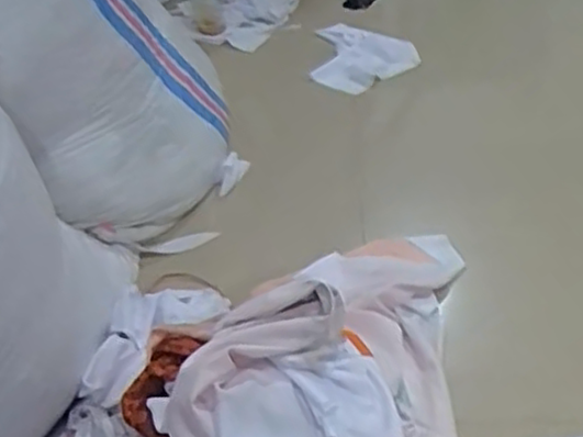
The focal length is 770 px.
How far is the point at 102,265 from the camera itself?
96.5 centimetres

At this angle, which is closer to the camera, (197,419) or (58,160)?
(197,419)

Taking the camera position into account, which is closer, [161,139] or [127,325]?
[127,325]

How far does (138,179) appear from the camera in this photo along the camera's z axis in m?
1.046

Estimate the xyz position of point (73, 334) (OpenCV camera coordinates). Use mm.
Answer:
(-233, 123, 819)

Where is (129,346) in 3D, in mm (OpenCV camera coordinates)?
(-191, 149, 904)

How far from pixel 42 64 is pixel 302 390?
501 mm

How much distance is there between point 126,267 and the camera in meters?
1.026

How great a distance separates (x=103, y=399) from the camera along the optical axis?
0.840 m

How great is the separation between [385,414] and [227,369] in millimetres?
180

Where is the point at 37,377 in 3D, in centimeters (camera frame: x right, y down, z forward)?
(-24.8, 15.5, 75.4)

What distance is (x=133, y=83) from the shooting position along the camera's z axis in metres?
1.035

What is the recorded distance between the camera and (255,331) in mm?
751

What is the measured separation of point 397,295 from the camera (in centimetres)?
95.0

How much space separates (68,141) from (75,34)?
0.143 m

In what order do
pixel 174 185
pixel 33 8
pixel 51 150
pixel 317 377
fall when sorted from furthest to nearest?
1. pixel 174 185
2. pixel 51 150
3. pixel 33 8
4. pixel 317 377

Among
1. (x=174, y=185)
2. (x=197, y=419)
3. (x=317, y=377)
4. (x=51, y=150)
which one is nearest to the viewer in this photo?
(x=197, y=419)

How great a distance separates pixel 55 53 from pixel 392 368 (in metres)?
0.547

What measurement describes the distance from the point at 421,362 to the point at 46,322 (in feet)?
1.367

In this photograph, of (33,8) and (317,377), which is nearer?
(317,377)

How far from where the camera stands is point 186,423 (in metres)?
0.699

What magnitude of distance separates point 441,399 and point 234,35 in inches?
39.78

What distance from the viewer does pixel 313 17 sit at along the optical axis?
166.7 centimetres
